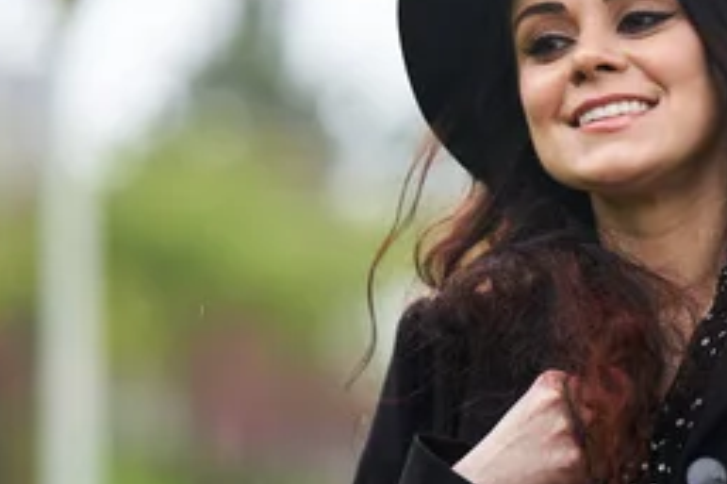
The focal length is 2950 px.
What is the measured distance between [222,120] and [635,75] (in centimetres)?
2803

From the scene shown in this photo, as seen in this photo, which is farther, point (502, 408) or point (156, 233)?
point (156, 233)

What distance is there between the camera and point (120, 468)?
103ft

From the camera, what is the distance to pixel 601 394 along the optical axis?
2689mm

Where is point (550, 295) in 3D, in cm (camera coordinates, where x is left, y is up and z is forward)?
(-18, -5, 282)

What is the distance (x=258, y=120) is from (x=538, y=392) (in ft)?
92.5

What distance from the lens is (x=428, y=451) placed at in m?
2.68

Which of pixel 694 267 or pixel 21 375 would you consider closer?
pixel 694 267

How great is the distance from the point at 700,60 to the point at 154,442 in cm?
2869

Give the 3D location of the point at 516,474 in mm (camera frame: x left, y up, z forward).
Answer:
(-138, -209, 2657)

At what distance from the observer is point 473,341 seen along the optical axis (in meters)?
2.86

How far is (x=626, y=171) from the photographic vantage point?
2800mm

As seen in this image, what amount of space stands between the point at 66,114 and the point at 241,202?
11.8ft

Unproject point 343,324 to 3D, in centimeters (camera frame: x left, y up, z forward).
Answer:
(21, -86, 3086)

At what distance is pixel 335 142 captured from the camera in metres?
30.8

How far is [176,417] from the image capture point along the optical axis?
31368mm

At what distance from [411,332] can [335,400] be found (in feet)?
91.8

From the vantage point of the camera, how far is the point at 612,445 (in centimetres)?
267

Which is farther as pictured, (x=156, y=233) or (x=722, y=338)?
(x=156, y=233)

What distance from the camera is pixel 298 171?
30.9 m

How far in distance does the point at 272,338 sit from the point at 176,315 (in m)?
1.04
